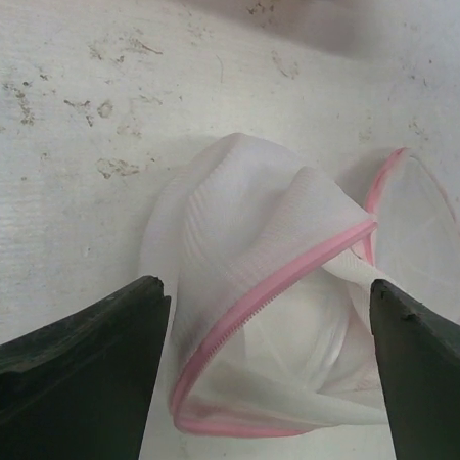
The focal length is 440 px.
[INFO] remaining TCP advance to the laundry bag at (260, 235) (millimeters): 14
